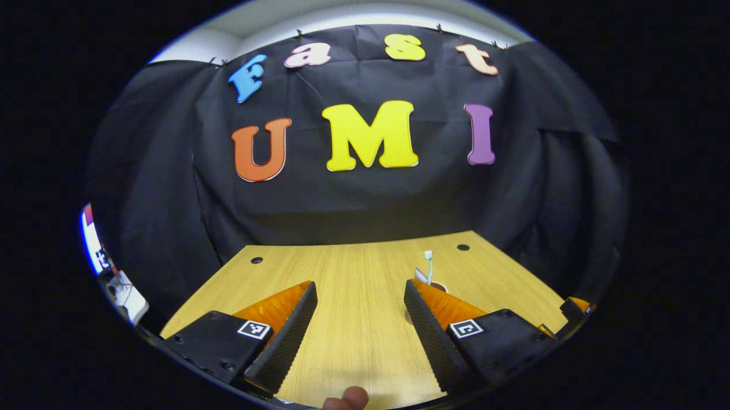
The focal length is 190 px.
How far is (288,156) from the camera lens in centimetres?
32.9

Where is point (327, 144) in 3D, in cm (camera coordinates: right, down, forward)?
(-7.0, -12.9, 32.6)

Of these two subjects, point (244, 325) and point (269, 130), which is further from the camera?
point (269, 130)

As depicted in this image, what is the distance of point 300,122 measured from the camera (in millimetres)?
311

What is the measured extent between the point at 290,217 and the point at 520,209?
22.24 inches

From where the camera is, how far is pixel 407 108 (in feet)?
1.024

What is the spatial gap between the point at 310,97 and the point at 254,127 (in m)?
0.136

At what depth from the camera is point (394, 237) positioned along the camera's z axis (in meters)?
0.389

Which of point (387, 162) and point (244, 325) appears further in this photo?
point (387, 162)

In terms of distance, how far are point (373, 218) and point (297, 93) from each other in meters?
0.339

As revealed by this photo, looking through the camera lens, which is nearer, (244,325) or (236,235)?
(244,325)

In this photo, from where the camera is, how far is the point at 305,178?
343mm

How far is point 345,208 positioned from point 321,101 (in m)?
0.248

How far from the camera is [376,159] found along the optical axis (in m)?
0.340

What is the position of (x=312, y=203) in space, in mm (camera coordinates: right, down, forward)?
(-104, -4, 357)

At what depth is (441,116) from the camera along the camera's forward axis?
0.317 m

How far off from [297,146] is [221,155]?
0.196 m

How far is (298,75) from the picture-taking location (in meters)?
0.280

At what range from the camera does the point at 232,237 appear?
0.367m

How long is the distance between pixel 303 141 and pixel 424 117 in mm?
244

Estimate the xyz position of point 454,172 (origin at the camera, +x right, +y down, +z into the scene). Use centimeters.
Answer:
(19.2, -7.9, 35.9)
